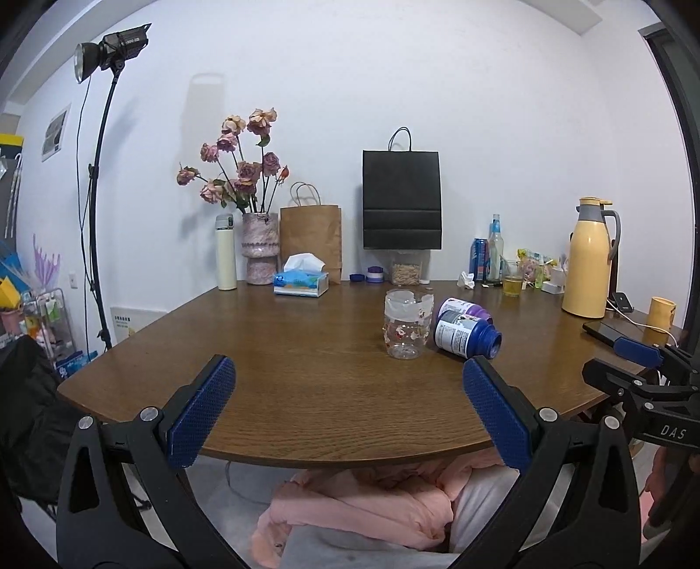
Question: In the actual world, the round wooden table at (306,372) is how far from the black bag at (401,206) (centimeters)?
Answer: 62.5 cm

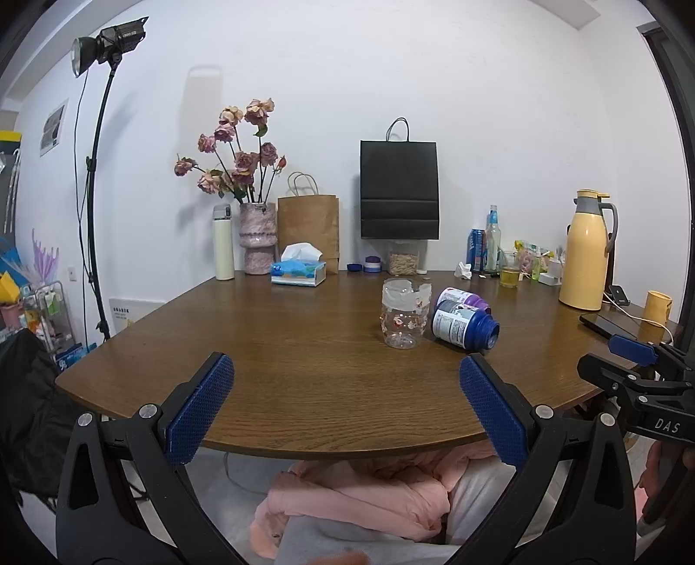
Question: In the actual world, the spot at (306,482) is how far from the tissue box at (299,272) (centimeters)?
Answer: 52.4 cm

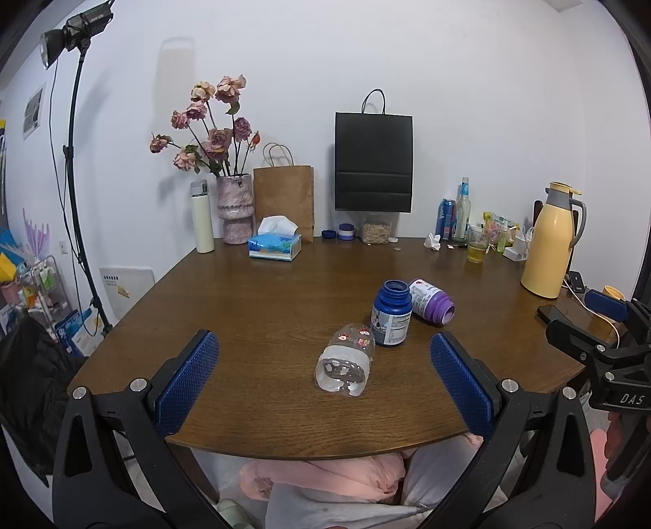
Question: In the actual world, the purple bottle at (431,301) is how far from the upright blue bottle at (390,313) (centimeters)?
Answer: 11.0 cm

